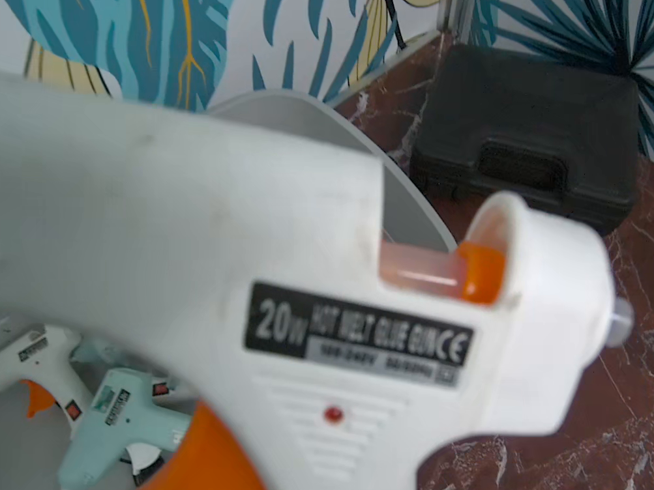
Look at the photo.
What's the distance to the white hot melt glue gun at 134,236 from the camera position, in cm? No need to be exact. 6cm.
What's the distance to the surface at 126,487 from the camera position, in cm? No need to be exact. 38cm.
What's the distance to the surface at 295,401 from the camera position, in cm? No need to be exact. 6cm.
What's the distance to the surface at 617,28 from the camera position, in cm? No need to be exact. 53cm.
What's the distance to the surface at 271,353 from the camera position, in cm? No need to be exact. 6cm.
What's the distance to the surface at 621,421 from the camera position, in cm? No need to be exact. 38cm.
